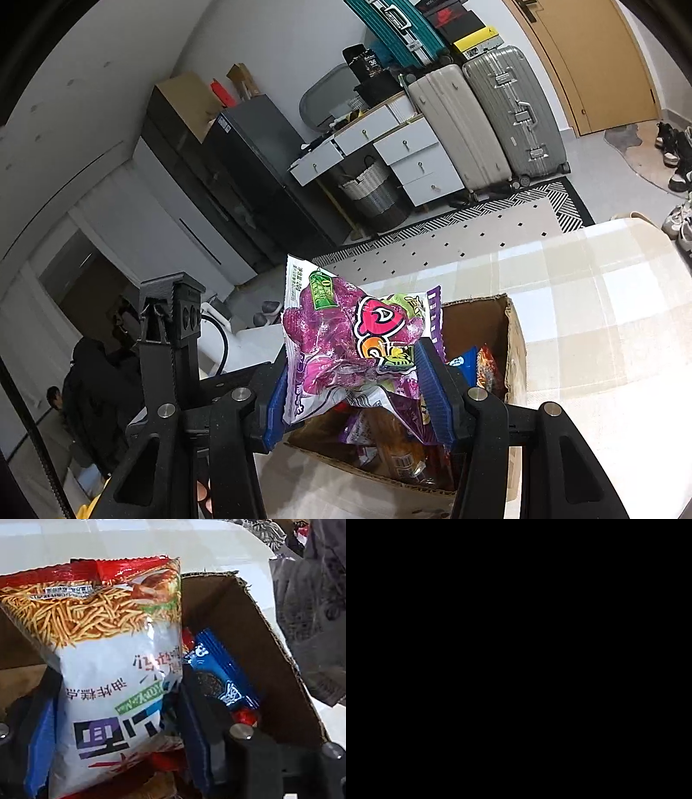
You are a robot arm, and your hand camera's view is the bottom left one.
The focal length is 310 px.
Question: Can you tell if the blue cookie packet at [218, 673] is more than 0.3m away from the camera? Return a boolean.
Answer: false

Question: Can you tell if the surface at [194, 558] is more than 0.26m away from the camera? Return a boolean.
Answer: true

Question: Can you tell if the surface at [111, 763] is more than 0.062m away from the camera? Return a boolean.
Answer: true

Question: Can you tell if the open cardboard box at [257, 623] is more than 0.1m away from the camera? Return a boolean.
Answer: true

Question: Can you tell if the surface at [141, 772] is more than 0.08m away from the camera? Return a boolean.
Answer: true

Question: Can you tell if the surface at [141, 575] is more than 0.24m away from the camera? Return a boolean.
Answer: false

